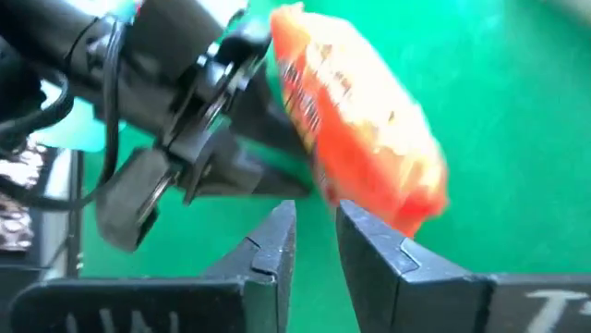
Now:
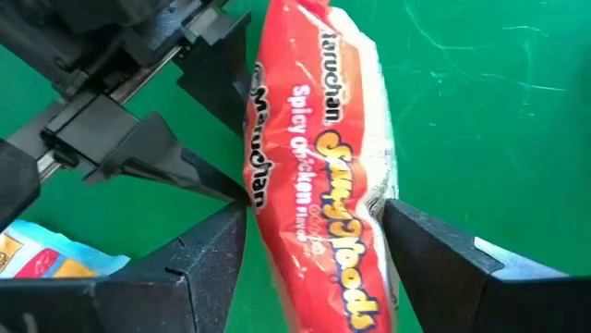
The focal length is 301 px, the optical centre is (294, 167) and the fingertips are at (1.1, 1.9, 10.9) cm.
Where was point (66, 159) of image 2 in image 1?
[175, 171]
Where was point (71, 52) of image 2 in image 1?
[170, 99]
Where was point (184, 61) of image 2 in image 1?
[230, 111]
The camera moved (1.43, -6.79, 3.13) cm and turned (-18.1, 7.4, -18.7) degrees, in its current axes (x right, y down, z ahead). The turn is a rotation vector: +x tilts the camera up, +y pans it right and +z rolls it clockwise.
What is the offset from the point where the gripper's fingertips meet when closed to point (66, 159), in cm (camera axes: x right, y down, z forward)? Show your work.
Same point in image 1: (175, 171)
Lens distortion: small
Without the rotation = (175, 171) rotated by (18.1, -7.4, 18.7) degrees = (140, 20)
Parallax in y = 20 - 159 = -139 px
Pixels from centre = 20 - 167 = -147 px
Depth = (focal length * move down - pixels from centre * move ahead) / parallax = (301 * (-6.79) - (-147) * 3.13) / (-139) = (-2043.79 - (-460.11)) / (-139) = -1583.68 / (-139) = 11.4 cm
Right of the camera = (x - centre x) * depth / focal length = (66 - 294) * 11.4 / 301 = -8.6 cm
Down from the camera = (y - centre y) * depth / focal length = (159 - 167) * 11.4 / 301 = -0.3 cm
From the fingertips = (right, down, depth) - fingertips = (-8.6, -0.3, 11.4) - (1.1, 1.9, 10.9) = (-9.7, -2.2, 0.5) cm
If I closed now, would that point be between the fingertips? no
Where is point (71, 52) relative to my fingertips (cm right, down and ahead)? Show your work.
Same point in image 1: (170, 99)
Lens distortion: small
Without the rotation = (170, 99) rotated by (18.1, -7.4, 18.7) degrees = (150, -75)
Parallax in y = -75 - 52 = -127 px
Pixels from centre = -75 - 167 = -242 px
Depth = (focal length * move down - pixels from centre * move ahead) / parallax = (301 * (-6.79) - (-242) * 3.13) / (-127) = (-2043.79 - (-757.46)) / (-127) = -1286.33 / (-127) = 10.1 cm
Right of the camera = (x - centre x) * depth / focal length = (71 - 294) * 10.1 / 301 = -7.5 cm
Down from the camera = (y - centre y) * depth / focal length = (52 - 167) * 10.1 / 301 = -3.9 cm
From the fingertips = (right, down, depth) - fingertips = (-7.5, -3.9, 10.1) - (1.1, 1.9, 10.9) = (-8.6, -5.8, -0.8) cm
If I closed now, would that point be between the fingertips? no
